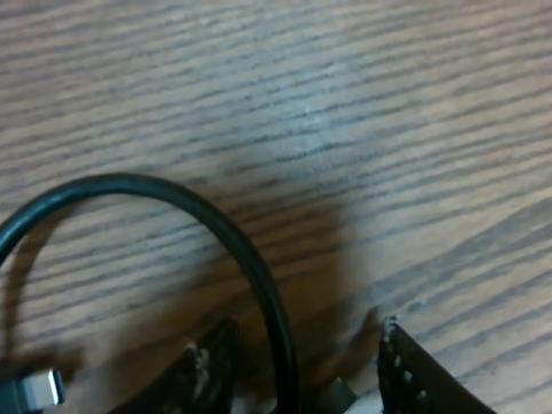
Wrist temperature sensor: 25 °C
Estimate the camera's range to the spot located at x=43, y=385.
The camera depth at the spot located at x=43, y=385 is 95 mm.
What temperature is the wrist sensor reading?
25 °C
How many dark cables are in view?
There is one dark cable.
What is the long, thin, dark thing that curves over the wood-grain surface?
It looks like a cable.
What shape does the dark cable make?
It bends into an arch, like an upside-down U.
